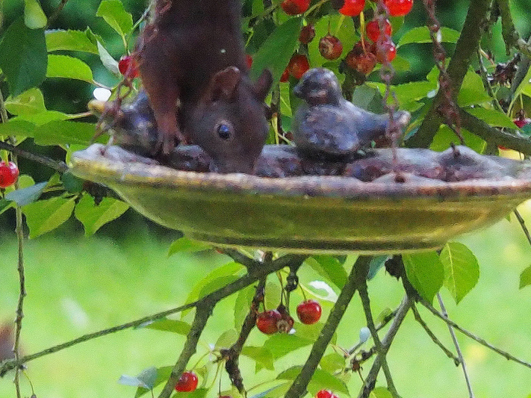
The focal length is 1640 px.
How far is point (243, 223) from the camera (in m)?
0.87
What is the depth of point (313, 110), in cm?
100.1
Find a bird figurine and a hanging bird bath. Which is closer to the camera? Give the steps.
Bird figurine: at (334, 119), depth ≈ 99.9 cm
Hanging bird bath: at (324, 198), depth ≈ 82.6 cm
Compare the depths: 82.6 < 99.9
Closer: hanging bird bath
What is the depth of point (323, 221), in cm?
85.0
